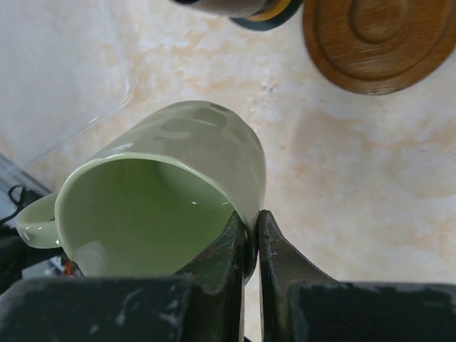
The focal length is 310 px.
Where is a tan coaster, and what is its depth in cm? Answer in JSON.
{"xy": [380, 42], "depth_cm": 21.2}
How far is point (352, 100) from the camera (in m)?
0.24
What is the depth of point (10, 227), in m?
0.42
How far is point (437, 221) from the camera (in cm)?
22.5
